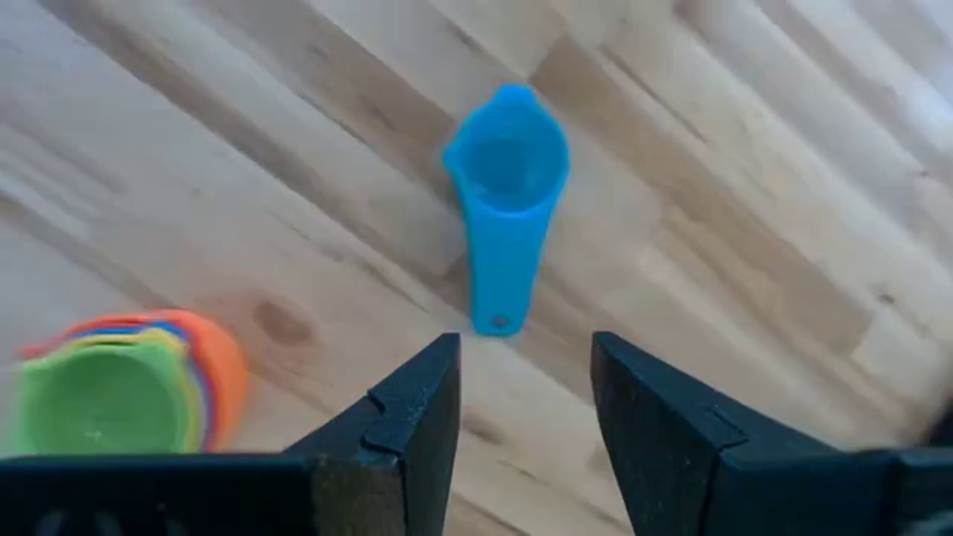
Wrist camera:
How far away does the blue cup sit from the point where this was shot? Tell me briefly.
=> Somewhere near 27.0 cm.
